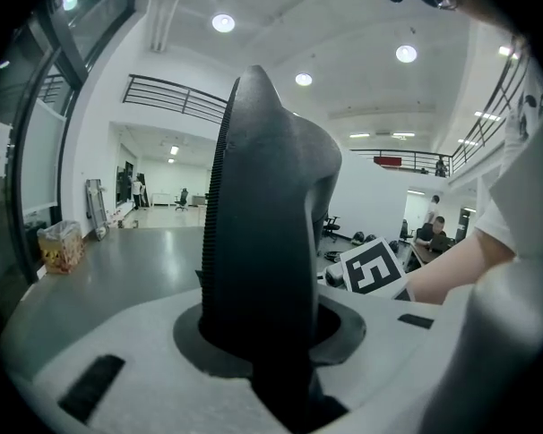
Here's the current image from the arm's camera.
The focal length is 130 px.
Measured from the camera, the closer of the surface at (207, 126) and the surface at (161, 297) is the surface at (161, 297).
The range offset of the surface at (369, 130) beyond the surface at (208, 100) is 10.5 ft.
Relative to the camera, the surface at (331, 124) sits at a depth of 22.3 ft.
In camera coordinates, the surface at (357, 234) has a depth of 12.7 ft.
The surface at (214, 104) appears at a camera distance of 9.7 ft.
